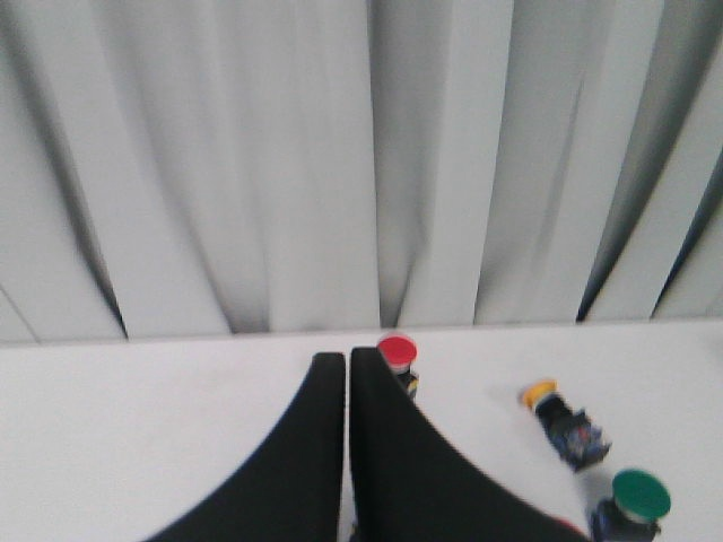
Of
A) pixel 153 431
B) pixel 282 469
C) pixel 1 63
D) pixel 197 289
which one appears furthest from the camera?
pixel 197 289

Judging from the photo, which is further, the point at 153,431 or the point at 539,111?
the point at 153,431

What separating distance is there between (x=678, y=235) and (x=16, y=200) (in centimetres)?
62.4

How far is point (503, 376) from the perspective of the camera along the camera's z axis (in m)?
0.58

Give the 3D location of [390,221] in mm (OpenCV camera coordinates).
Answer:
(29, -24, 559)

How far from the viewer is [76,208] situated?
0.53 meters

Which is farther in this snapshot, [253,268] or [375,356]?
[253,268]

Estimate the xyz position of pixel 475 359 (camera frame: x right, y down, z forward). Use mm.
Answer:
(123, 123, 602)

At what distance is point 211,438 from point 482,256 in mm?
333

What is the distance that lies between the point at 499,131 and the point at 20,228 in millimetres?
442

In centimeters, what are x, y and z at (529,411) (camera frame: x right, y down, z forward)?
(16.4, 16.3, 54.7)

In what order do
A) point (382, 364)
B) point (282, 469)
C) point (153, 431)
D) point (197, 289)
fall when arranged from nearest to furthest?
point (282, 469), point (382, 364), point (153, 431), point (197, 289)

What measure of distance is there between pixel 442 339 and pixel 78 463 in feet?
1.25

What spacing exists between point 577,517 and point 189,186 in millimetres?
444

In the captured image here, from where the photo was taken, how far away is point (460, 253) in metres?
0.56

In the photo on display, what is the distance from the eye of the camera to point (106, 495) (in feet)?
1.61

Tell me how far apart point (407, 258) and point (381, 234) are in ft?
0.13

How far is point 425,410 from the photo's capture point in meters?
0.55

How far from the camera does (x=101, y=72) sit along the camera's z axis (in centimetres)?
42.3

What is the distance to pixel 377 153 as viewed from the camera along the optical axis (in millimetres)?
511

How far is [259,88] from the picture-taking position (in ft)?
1.47

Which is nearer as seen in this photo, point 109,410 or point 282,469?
point 282,469

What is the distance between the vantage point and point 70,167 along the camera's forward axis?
19.85 inches
